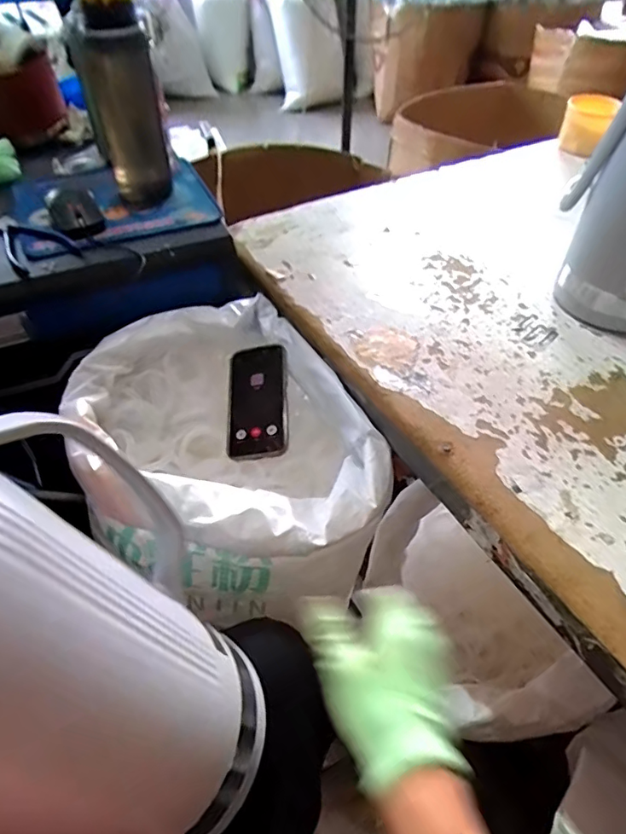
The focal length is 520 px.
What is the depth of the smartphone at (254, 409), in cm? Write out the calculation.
Edges: (257, 347), (257, 459)
Physical size across the view ~ 14.7 cm
Size in pixels = 459 - 347 = 112 px
Depth = focal length * physical size / size in pixels = 520 * 14.7 / 112 = 68.2 cm
